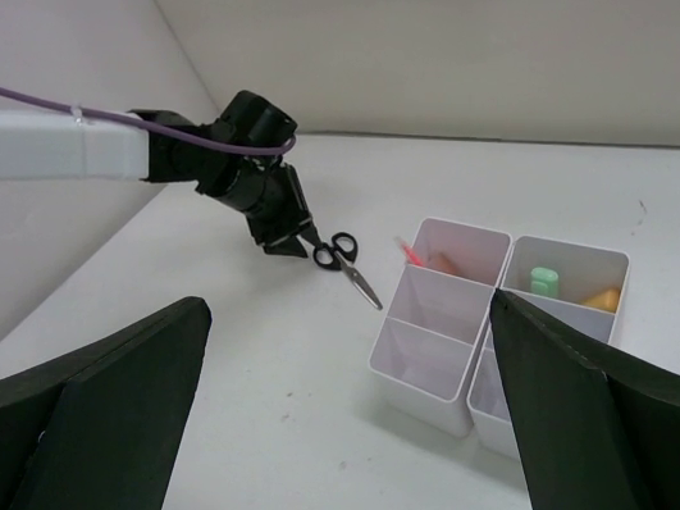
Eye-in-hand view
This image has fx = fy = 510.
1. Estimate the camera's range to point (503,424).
Approx. 40.7 centimetres.
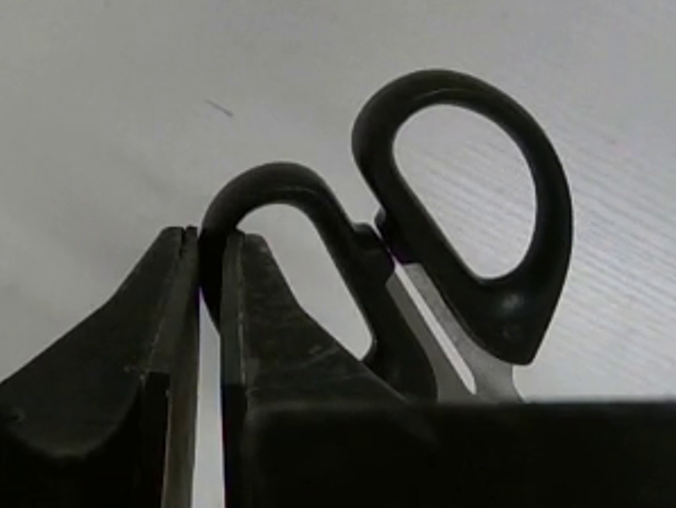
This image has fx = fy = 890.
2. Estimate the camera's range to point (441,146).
Approx. 29.1 centimetres.
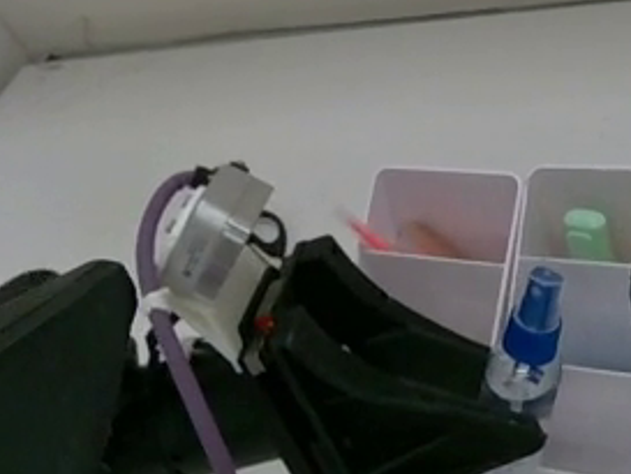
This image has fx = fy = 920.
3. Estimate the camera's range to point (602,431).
Approx. 48.5 centimetres.
